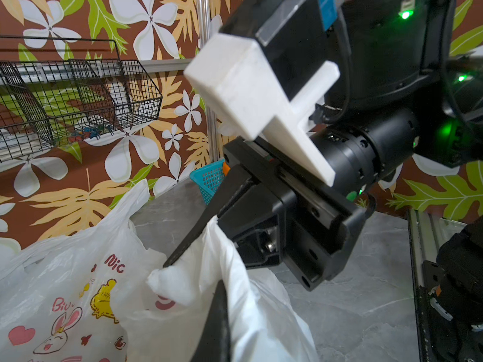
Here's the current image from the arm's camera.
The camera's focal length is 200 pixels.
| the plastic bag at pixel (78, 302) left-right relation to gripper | left |
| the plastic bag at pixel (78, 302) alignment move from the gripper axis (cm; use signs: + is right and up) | [-26.8, -26.3] |
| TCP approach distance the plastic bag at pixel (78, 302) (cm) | 17.0 |
